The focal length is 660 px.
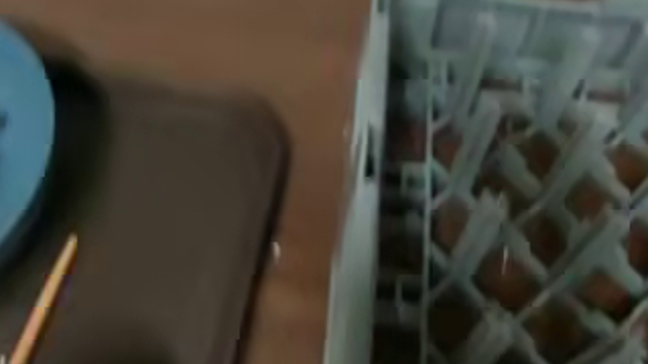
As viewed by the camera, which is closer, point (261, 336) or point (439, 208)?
point (261, 336)

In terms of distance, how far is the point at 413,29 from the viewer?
1.302 ft

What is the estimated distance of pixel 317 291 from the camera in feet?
1.143

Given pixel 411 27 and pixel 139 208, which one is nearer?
pixel 139 208

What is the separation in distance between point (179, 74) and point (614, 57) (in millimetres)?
273

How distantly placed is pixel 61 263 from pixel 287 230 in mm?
117

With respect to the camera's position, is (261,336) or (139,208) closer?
(261,336)

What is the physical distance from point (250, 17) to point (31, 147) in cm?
16.7

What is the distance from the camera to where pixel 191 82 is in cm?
41.7

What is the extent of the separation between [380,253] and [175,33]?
0.673 ft

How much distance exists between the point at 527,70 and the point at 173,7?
0.778ft

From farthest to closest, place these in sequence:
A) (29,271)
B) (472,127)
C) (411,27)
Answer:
(411,27) > (29,271) > (472,127)

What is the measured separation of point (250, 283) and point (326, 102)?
12.8 cm

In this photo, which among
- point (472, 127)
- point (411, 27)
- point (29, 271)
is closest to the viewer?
point (472, 127)

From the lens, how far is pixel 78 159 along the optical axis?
382mm

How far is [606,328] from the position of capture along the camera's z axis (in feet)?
1.061

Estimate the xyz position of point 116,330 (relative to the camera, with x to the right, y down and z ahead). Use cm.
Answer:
(-10.2, 7.3, 33.2)

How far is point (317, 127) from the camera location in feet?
1.323

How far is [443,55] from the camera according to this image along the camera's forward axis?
1.356ft

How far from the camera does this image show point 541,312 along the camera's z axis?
33.4cm

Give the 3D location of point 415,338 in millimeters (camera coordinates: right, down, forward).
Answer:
(46, 78, 326)

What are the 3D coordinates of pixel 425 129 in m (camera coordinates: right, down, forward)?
(0.061, -0.031, 0.390)

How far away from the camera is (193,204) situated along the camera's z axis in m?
0.370
